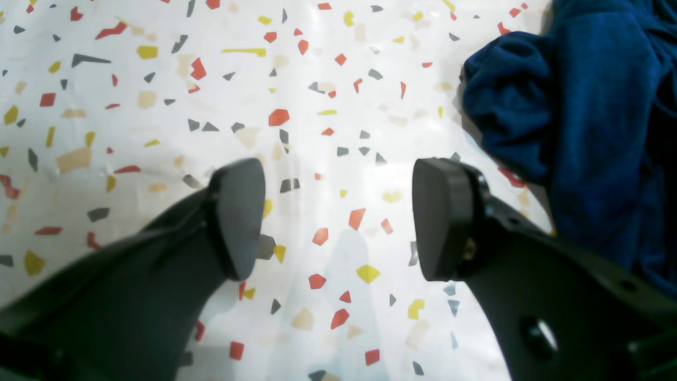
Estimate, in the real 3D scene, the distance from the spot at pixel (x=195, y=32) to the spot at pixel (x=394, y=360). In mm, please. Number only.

246

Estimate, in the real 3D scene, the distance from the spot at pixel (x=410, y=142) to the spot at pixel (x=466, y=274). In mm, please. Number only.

124

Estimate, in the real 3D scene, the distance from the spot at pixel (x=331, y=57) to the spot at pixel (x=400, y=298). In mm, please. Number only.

167

